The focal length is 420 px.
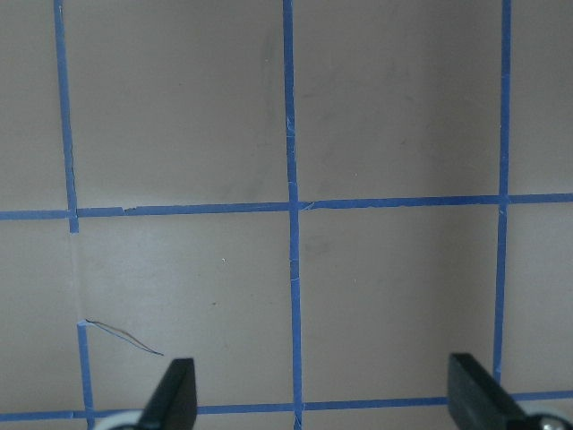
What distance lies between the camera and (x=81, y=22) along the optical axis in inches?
17.40

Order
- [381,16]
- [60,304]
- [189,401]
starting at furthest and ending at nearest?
1. [60,304]
2. [381,16]
3. [189,401]

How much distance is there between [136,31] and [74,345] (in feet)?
1.18

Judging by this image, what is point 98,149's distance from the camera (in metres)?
0.46

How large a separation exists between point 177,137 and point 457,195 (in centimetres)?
31.9

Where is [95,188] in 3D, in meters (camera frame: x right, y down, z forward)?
(-0.214, -0.029, 0.462)

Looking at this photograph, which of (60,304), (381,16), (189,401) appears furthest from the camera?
(60,304)

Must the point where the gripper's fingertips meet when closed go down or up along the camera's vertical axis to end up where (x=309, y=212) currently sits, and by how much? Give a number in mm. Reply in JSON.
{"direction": "up", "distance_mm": 60}

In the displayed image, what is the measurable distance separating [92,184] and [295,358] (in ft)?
1.00

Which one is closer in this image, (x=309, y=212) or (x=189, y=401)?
(x=189, y=401)

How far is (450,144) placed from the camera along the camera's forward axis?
0.47 m

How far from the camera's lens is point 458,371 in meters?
0.14

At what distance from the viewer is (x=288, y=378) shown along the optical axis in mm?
492

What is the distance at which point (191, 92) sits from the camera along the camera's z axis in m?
0.45

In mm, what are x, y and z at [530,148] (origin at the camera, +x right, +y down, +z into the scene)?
(272, -75, 467)

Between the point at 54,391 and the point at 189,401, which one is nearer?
the point at 189,401

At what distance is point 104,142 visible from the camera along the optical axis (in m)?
0.46

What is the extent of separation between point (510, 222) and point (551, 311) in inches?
4.70

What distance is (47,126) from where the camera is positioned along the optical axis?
0.45m

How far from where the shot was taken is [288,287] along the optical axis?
18.88 inches

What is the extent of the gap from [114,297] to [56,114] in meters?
0.21

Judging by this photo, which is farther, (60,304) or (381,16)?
(60,304)

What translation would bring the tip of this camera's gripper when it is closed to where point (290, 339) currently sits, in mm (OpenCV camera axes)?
(-9, 88, 327)

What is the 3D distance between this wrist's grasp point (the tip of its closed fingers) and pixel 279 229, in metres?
0.32

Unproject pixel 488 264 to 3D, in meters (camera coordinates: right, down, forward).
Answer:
(0.231, 0.057, 0.481)

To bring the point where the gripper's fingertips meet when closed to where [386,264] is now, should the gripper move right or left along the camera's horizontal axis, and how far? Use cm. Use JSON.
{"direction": "right", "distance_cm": 10.1}

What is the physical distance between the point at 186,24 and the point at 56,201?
0.789 feet
